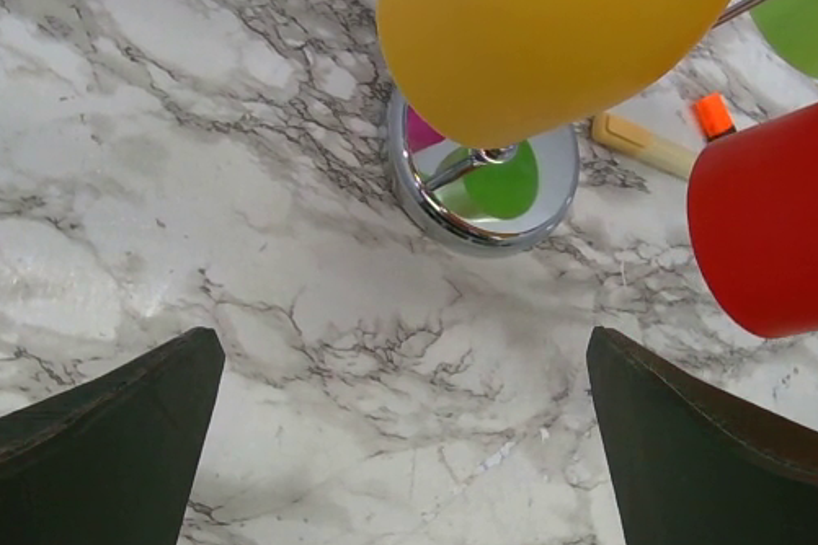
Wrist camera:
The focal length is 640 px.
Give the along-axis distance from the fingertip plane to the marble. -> Approximately 22.3 cm
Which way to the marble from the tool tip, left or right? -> Left
